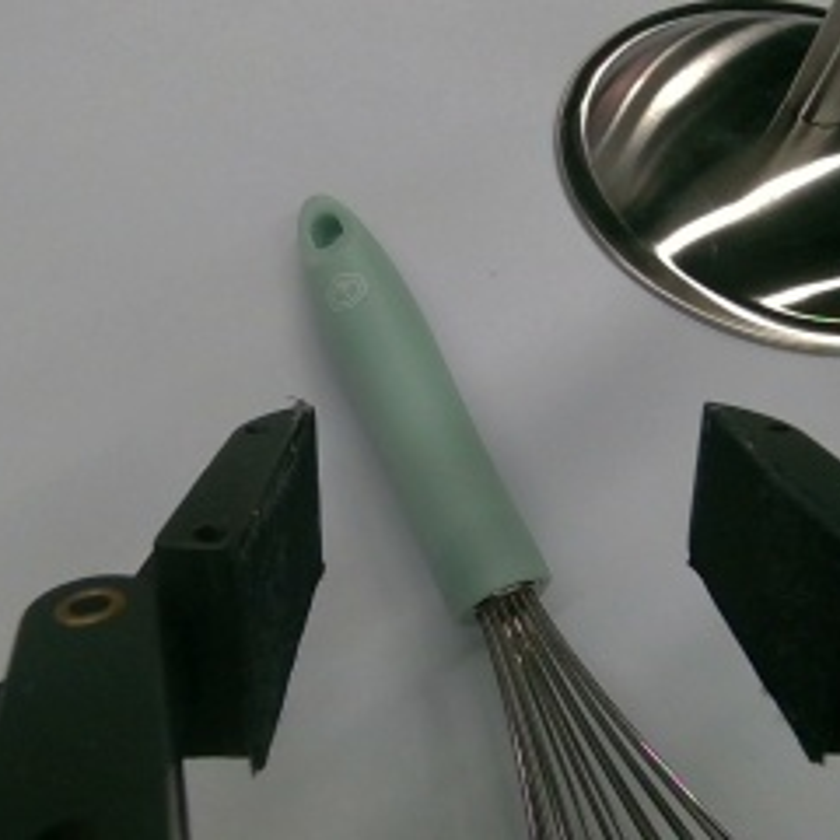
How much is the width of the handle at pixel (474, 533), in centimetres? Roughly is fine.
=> 2 centimetres.
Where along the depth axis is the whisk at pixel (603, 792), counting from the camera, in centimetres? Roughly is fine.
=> 15 centimetres.
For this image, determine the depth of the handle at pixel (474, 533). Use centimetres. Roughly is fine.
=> 15 centimetres.
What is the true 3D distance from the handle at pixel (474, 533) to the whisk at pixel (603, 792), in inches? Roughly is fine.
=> 2 inches.
